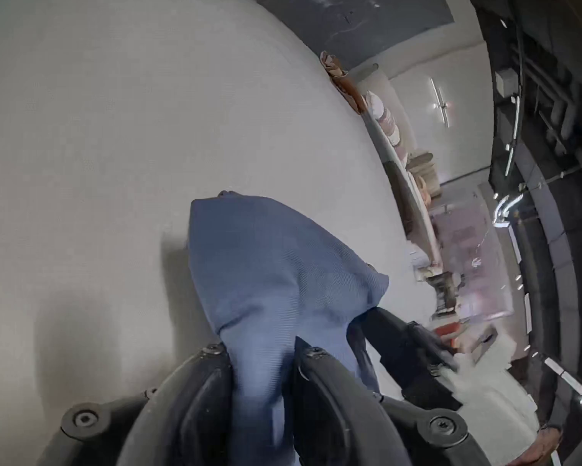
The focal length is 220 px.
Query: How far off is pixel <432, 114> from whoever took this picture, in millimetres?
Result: 2874 millimetres
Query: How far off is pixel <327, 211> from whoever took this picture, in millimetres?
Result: 288 millimetres
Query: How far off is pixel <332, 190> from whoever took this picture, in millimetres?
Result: 323 millimetres
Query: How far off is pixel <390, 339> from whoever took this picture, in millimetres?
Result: 176 millimetres
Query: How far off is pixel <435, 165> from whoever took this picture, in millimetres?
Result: 4065 millimetres
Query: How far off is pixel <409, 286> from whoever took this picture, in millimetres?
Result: 626 millimetres
